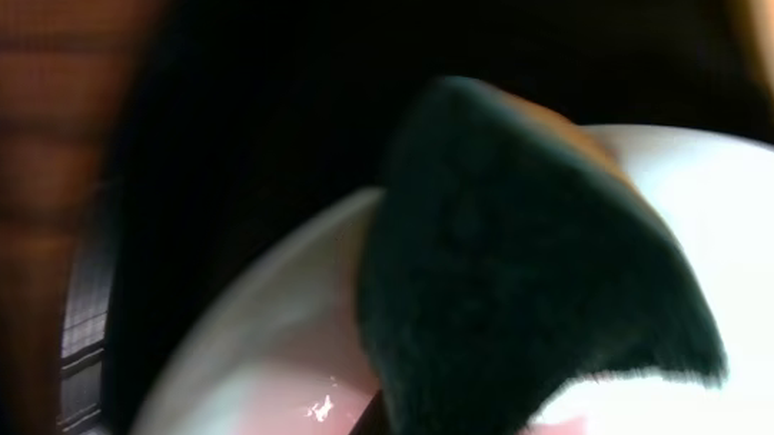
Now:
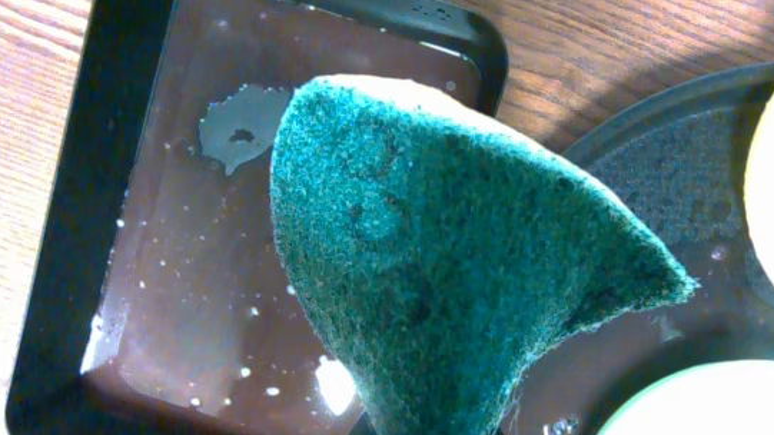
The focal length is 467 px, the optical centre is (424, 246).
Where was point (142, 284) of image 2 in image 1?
out of view
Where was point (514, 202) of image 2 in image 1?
moved
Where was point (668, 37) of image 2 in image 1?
out of view
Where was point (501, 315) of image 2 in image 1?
moved
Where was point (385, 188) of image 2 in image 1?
moved
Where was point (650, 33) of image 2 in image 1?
out of view
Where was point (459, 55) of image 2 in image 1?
out of view
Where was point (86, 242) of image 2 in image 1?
out of view
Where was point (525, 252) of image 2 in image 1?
moved
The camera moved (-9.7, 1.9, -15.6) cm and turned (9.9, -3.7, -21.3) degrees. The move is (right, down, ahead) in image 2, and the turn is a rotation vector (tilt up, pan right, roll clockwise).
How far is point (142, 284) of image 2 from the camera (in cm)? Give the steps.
Same point in image 1: out of view, so can't triangulate
Estimated depth ≈ 25.9 cm
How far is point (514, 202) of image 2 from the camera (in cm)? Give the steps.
Same point in image 1: it moved, so can't triangulate
Estimated depth ≈ 6.3 cm
